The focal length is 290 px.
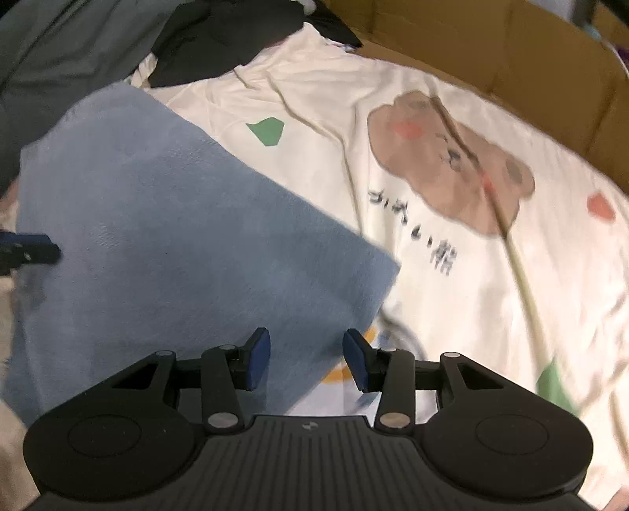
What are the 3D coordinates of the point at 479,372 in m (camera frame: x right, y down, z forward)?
(0.052, 0.032, 0.076)

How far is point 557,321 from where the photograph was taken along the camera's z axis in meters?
0.17

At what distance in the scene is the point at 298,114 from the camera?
304 mm

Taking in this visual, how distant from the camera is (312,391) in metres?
0.16

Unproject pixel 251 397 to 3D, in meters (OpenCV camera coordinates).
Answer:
(-0.035, 0.076, 0.157)

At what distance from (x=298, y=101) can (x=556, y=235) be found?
0.33 metres

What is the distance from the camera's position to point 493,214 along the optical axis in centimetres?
23.0

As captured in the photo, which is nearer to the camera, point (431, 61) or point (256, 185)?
point (256, 185)

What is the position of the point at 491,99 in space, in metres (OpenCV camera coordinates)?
(0.321, -0.300, 0.382)

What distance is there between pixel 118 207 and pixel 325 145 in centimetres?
20.7

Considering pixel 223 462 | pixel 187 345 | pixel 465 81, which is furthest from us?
pixel 465 81

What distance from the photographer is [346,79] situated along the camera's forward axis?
14.00 inches

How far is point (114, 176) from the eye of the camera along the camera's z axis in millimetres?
234

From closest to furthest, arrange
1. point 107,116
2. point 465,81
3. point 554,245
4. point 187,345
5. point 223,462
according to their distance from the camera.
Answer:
point 223,462, point 187,345, point 554,245, point 107,116, point 465,81

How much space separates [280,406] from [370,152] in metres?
0.23

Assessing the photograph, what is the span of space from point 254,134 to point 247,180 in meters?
0.10

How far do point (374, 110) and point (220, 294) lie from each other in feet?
0.90

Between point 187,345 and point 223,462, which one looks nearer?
point 223,462

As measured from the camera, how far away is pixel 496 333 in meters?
0.17

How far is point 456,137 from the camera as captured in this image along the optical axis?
0.28 meters

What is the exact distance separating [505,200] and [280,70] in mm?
347

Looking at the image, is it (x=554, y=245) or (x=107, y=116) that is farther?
(x=107, y=116)

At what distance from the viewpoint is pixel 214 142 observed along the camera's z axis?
0.24m
